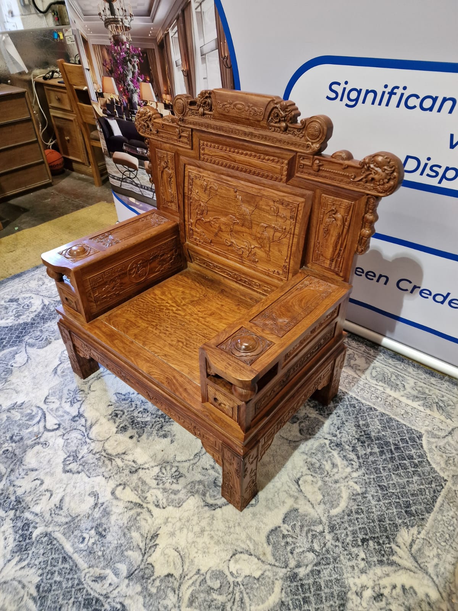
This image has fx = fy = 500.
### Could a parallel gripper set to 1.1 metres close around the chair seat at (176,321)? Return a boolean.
True

